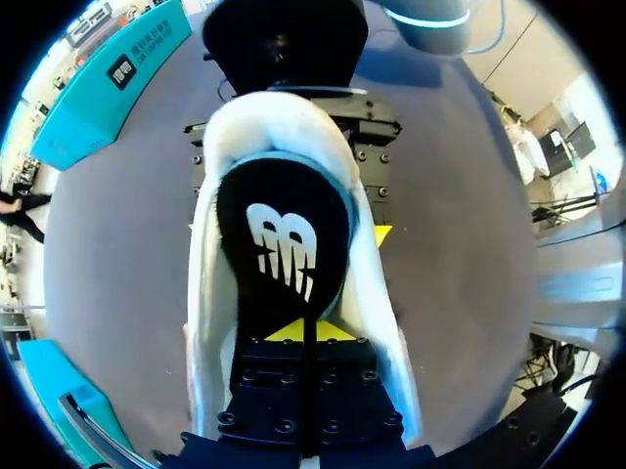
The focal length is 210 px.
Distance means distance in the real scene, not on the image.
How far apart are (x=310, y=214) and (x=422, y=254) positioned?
134 millimetres

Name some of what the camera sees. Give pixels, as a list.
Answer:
- black insole (282, 245)

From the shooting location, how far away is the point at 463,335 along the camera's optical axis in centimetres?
15.2

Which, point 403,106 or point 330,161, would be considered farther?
point 403,106

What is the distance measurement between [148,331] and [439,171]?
13.51 inches

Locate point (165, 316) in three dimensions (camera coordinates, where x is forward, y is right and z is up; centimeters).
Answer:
(15.0, -13.8, -7.3)

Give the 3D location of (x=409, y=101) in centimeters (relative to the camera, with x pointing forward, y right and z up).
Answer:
(19.0, 12.0, 16.9)

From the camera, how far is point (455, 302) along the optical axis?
157mm

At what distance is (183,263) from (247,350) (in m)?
0.123

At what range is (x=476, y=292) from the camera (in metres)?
0.159

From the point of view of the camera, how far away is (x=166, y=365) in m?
0.141

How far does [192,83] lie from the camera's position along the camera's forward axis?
0.195 meters

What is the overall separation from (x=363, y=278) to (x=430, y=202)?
0.141 meters

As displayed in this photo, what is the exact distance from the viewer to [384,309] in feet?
0.244

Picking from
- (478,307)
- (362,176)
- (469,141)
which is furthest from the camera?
(469,141)

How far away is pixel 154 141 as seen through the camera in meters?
0.179

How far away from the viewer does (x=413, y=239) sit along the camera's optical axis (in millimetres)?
165

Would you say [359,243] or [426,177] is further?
[426,177]
